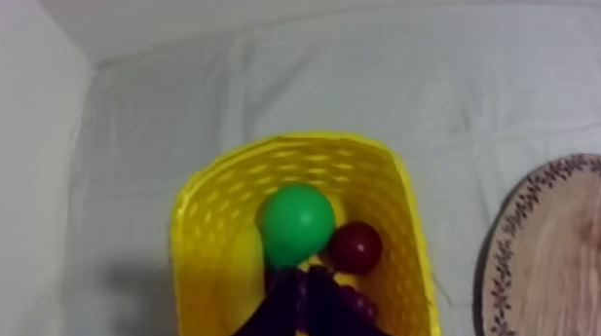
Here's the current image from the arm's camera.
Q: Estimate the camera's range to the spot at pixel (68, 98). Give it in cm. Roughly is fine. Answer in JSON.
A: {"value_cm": 46}
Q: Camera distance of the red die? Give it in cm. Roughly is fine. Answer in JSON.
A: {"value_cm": null}
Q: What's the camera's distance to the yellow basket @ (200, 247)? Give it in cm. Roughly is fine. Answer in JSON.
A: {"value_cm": 30}
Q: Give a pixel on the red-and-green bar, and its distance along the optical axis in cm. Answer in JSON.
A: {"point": null, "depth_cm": null}
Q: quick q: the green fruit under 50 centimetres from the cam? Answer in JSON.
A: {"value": true}
